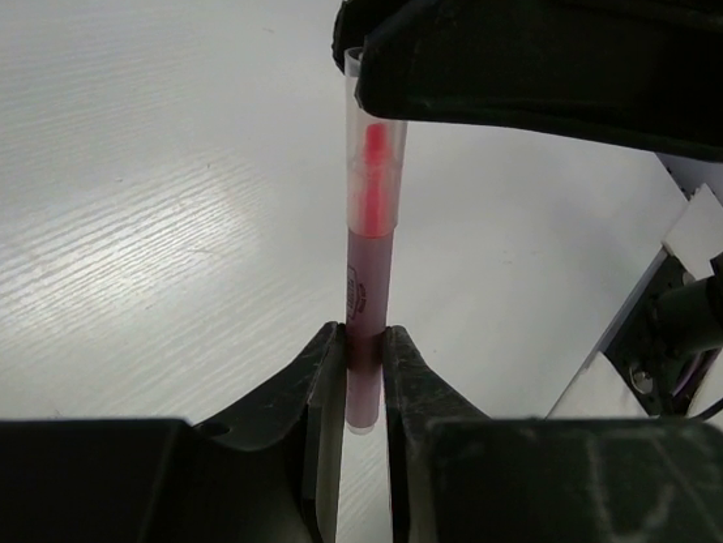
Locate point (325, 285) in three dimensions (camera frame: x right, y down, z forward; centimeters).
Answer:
(-2.2, 0.9, 31.7)

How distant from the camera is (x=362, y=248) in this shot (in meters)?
0.125

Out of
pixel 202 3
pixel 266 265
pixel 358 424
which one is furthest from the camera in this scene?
pixel 202 3

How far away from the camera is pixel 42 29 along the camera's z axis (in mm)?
289

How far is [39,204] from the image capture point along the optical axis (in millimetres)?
254

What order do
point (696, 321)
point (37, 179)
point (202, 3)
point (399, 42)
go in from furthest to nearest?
point (696, 321) → point (202, 3) → point (37, 179) → point (399, 42)

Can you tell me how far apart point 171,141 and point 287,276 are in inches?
4.04

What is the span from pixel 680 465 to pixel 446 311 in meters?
0.330

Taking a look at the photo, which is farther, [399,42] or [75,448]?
[399,42]

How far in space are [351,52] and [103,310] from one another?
8.05 inches

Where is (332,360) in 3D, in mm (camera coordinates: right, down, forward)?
(-6, 20, 112)

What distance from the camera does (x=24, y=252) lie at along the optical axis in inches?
9.55

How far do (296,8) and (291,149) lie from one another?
133mm

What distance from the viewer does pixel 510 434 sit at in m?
0.033

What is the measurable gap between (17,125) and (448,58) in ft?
0.850

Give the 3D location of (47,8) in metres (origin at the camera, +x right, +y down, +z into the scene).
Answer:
(-0.176, -0.148, 0.295)

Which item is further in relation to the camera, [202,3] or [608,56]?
[202,3]

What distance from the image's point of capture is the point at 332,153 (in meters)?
0.360

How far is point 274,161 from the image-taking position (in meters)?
0.333

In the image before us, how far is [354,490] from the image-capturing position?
0.907ft

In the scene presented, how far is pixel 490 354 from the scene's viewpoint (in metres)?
0.364

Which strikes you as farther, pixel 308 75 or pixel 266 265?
pixel 308 75

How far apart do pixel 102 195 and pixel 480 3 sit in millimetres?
243
